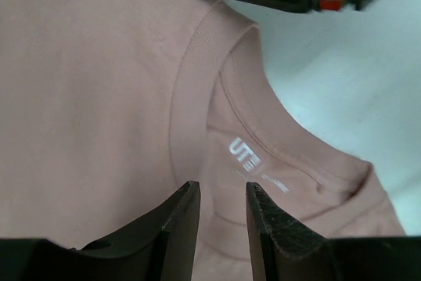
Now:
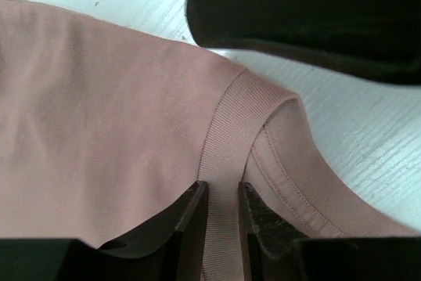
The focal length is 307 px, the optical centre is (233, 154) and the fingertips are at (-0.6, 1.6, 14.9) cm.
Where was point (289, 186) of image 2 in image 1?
[245, 106]
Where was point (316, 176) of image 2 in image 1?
[264, 98]
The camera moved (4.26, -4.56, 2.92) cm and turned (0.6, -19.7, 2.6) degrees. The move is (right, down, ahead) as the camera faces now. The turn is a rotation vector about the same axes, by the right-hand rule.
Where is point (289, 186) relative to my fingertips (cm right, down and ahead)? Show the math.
Match in image 1: (245, 106)
Lens distortion: small
Without the rotation = (245, 106) rotated by (-0.6, 19.7, -2.6) degrees = (354, 103)
Parallax in y = 103 − 186 = -83 px
Pixels from centre = 103 − 154 = -51 px
Depth = (focal length × move down − pixels from centre × move ahead) / parallax = (307 × (-4.56) − (-51) × 2.92) / (-83) = (-1399.92 − (-148.92)) / (-83) = -1251 / (-83) = 15.1 cm
Right of the camera = (x − centre x) × depth / focal length = (289 − 233) × 15.1 / 307 = 2.8 cm
Down from the camera = (y − centre y) × depth / focal length = (186 − 154) × 15.1 / 307 = 1.6 cm
From the fingertips = (right, down, depth) − fingertips = (2.8, 1.6, 15.1) − (-0.6, 1.6, 14.9) = (3.4, 0.0, 0.2) cm
Between the fingers? maybe
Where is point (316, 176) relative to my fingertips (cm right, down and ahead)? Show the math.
Match in image 1: (264, 98)
Lens distortion: small
Without the rotation = (264, 98) rotated by (-0.6, 19.7, -2.6) degrees = (376, 92)
Parallax in y = 92 − 176 = -84 px
Pixels from centre = 92 − 154 = -62 px
Depth = (focal length × move down − pixels from centre × move ahead) / parallax = (307 × (-4.56) − (-62) × 2.92) / (-84) = (-1399.92 − (-181.04)) / (-84) = -1218.88 / (-84) = 14.5 cm
Right of the camera = (x − centre x) × depth / focal length = (316 − 233) × 14.5 / 307 = 3.9 cm
Down from the camera = (y − centre y) × depth / focal length = (176 − 154) × 14.5 / 307 = 1.0 cm
From the fingertips = (right, down, depth) − fingertips = (3.9, 1.0, 14.5) − (-0.6, 1.6, 14.9) = (4.5, -0.6, -0.4) cm
Between the fingers? maybe
